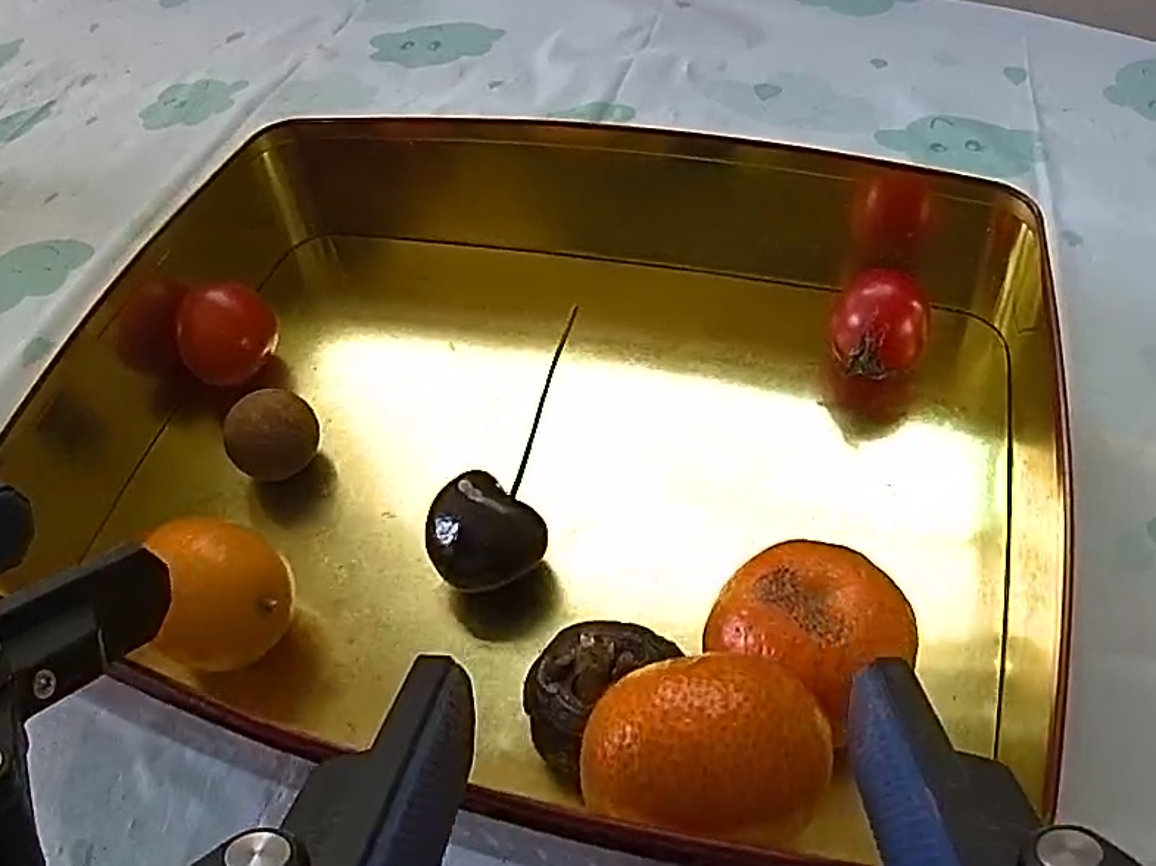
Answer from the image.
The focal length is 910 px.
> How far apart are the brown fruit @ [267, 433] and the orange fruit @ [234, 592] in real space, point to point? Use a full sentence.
The segment joining the brown fruit @ [267, 433] and the orange fruit @ [234, 592] has a length of 54 millimeters.
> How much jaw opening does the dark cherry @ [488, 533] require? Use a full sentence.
Side to side, the width of the dark cherry @ [488, 533] is about 26 millimeters.
